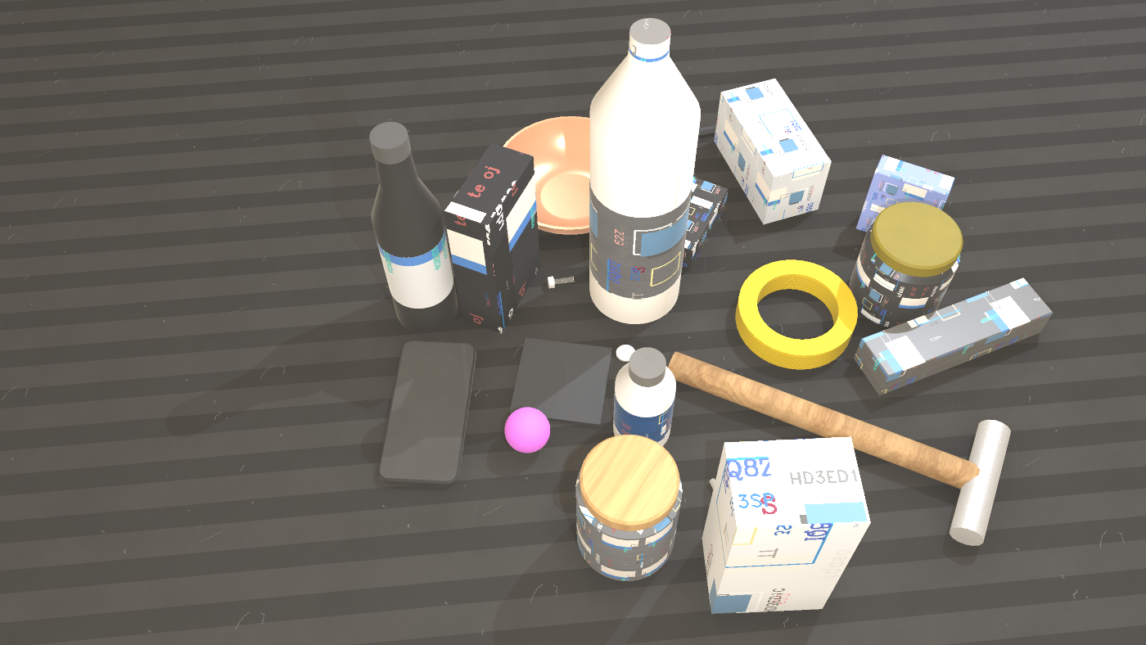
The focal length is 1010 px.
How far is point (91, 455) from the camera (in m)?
0.89
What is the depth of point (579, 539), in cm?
81.3
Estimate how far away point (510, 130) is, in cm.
111.6
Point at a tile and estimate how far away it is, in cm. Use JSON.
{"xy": [562, 381], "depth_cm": 92.3}
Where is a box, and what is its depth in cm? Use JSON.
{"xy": [494, 236], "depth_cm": 85.3}
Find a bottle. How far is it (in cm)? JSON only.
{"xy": [644, 396], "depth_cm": 81.8}
